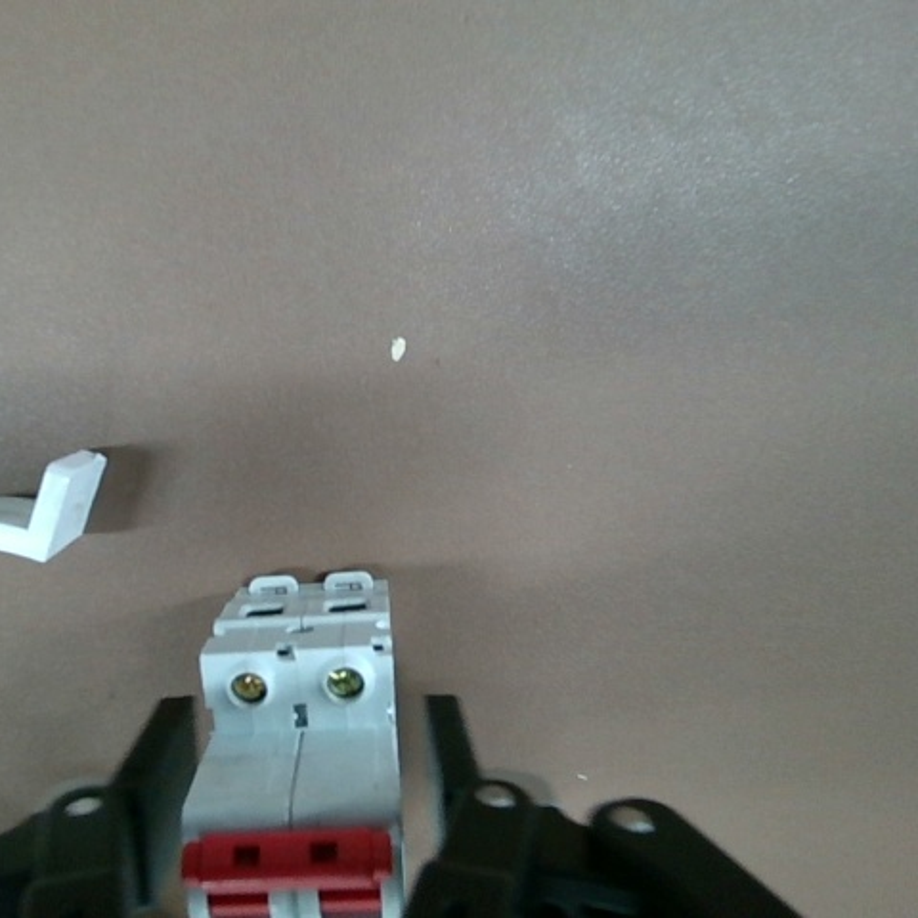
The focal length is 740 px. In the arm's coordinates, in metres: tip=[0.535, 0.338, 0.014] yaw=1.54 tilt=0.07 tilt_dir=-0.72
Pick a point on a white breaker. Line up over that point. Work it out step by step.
White breaker: at (299, 748)
Spot straight below the gripper: (307, 731)
Gap right in the image ≈ 0.003 m
Gap up in the image ≈ 0.014 m (measured parallel to the ground, though from here the point appears below the landing spot)
Image right, in the arm's axes = (cos(yaw), sin(yaw)) = (cos(1.54), sin(1.54)) = (0.031, 1.000)
Image up, in the arm's axes = (-sin(yaw), cos(yaw)) = (-1.000, 0.031)
Move = gap right · image right + gap up · image up = 0.003 · (0.031, 1.000) + 0.014 · (-1.000, 0.031) = (-0.014, 0.003) m
New position = tip + move = (0.535, 0.338) + (-0.014, 0.003) = (0.521, 0.341) m
Distance to move = √((-0.014)² + 0.003²) = 0.014 m
Already lined up (within 0.02 m)? 0.014 < 0.02, so yes
